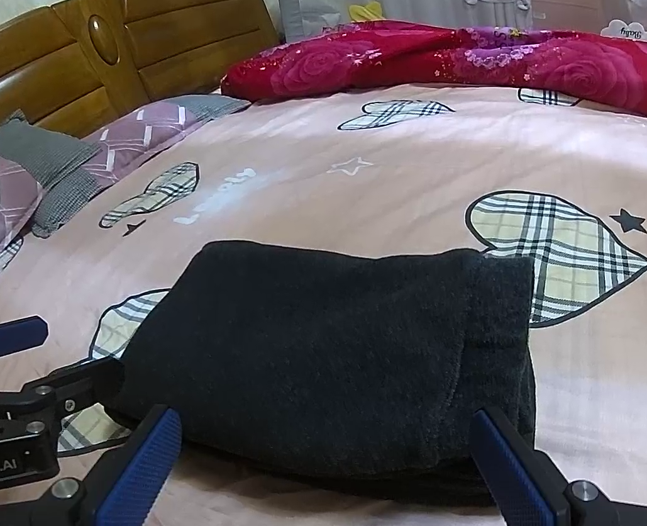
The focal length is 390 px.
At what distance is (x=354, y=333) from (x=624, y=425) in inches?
6.68

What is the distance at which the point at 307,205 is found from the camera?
0.444m

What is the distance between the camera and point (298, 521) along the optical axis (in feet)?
0.529

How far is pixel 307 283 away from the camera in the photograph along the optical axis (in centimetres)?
22.6

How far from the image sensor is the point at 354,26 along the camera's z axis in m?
1.342

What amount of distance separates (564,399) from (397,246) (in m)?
0.201

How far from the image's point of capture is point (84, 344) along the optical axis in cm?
31.9

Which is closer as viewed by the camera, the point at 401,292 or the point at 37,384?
the point at 37,384

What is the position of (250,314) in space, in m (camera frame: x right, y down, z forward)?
(-0.042, 0.030, 0.220)

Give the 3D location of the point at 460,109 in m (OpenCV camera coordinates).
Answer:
(0.245, -0.282, 0.631)

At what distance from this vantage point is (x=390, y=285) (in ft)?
0.663

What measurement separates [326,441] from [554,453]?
12.4 cm

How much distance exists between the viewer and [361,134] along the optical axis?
1.980 feet

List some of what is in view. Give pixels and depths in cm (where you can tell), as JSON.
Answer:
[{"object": "wooden headboard", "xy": [14, 63]}, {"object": "pants", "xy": [329, 353], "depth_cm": 18.2}, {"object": "red floral quilt", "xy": [517, 63], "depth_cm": 66.8}]

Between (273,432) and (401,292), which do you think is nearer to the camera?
(273,432)

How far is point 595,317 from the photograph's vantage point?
0.229 meters

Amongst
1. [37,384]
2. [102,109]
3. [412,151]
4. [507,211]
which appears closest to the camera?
[37,384]

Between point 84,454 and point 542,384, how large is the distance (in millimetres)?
308
